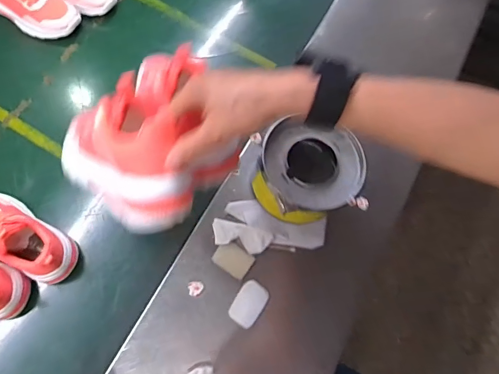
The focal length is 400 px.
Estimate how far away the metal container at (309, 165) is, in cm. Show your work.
Opposite edges: (252, 179), (366, 178)
Actual size ≈ 16.5 cm
Size in pixels = √((366 - 252)² + (179 - 178)²) = 114 px
Distance = focal length · actual size / size in pixels = 400 · 16.5 / 114 = 57.9 cm
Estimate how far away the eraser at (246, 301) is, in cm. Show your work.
Opposite edges: (260, 284), (235, 323)
Actual size ≈ 6.6 cm
Size in pixels = √((260 - 235)² + (323 - 284)²) = 46 px
Distance = focal length · actual size / size in pixels = 400 · 6.6 / 46 = 57.4 cm
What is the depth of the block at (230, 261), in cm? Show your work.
Opposite edges: (216, 247), (248, 270)
Actual size ≈ 5.9 cm
Size in pixels = √((248 - 216)² + (270 - 247)²) = 39 px
Distance = focal length · actual size / size in pixels = 400 · 5.9 / 39 = 60.5 cm
